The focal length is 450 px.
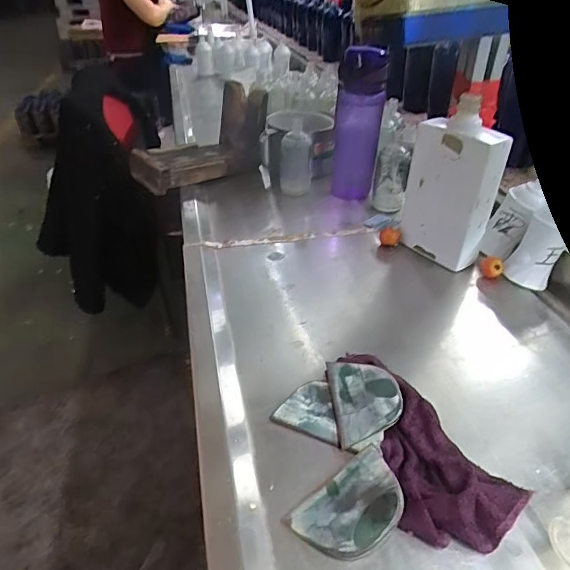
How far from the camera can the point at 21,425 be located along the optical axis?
1082 mm

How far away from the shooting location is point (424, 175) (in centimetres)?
59.6

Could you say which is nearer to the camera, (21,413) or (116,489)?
(116,489)

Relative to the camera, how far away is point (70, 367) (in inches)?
59.62

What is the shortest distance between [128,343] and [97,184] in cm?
56.9

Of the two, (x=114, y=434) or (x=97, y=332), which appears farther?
(x=97, y=332)

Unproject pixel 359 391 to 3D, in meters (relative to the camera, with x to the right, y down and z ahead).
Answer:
(0.067, 0.095, 0.401)

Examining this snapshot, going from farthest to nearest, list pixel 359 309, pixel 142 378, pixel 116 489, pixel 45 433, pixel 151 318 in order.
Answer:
pixel 151 318 → pixel 142 378 → pixel 45 433 → pixel 116 489 → pixel 359 309

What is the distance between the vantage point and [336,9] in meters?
1.843

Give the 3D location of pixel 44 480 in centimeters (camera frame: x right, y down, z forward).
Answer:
(-52.7, 42.9, 98.3)

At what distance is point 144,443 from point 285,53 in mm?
1365

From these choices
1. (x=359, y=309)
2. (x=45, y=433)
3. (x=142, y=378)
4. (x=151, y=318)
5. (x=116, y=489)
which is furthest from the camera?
(x=151, y=318)

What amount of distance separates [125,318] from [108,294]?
0.381ft

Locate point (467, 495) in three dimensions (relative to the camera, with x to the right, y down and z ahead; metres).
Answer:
(0.130, 0.151, 0.320)

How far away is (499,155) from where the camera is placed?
0.528 m

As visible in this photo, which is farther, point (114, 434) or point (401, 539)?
point (114, 434)

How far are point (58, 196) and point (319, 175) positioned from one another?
752 millimetres

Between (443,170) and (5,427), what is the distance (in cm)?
112.9

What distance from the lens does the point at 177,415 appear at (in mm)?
1084

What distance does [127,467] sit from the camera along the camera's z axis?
99.5 centimetres

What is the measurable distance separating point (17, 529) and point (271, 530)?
858mm

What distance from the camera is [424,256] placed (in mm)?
634

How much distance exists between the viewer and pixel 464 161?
540 mm
